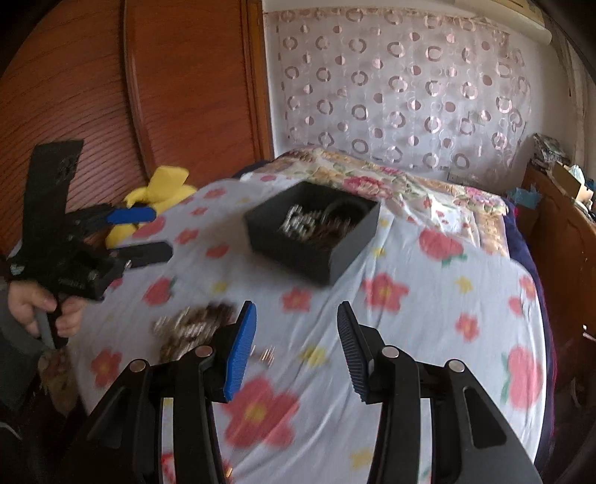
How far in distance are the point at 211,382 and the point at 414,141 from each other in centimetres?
212.5

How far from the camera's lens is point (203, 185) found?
3.419 ft

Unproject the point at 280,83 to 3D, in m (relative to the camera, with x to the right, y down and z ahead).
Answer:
(-0.163, -1.654, 1.812)

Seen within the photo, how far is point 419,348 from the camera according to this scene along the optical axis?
185 millimetres

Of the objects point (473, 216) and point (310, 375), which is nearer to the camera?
point (310, 375)

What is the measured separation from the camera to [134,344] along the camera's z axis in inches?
7.69

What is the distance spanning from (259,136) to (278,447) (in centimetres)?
146.6

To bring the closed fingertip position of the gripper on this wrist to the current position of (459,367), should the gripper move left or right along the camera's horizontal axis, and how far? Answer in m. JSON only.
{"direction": "right", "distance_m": 0.057}

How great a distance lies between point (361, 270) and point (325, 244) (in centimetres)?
5.6

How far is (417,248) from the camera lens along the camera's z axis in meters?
0.296

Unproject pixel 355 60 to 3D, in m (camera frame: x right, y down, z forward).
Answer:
(0.493, -1.620, 1.387)

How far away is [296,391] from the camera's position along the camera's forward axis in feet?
0.549

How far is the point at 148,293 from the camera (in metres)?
0.255

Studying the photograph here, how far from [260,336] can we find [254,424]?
8.8 cm

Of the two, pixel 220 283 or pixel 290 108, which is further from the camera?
pixel 290 108

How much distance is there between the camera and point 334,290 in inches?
9.88

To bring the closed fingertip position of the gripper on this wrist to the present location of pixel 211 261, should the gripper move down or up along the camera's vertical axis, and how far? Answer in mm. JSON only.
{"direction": "up", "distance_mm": 23}

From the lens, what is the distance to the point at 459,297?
0.733ft

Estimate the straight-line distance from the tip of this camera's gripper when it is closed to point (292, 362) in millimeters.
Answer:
87

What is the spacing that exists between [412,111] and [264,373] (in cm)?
206.5

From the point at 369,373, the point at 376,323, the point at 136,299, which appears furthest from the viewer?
the point at 136,299

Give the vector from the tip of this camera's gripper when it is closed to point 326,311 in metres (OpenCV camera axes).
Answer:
(0.030, 0.025, 0.101)

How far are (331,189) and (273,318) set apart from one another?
0.202 metres

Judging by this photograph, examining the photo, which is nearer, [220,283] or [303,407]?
[303,407]

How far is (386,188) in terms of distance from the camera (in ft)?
3.451

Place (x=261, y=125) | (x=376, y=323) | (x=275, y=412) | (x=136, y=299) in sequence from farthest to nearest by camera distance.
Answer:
1. (x=261, y=125)
2. (x=136, y=299)
3. (x=376, y=323)
4. (x=275, y=412)

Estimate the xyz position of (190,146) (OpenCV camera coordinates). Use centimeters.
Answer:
(-48.7, -48.0, 88.7)
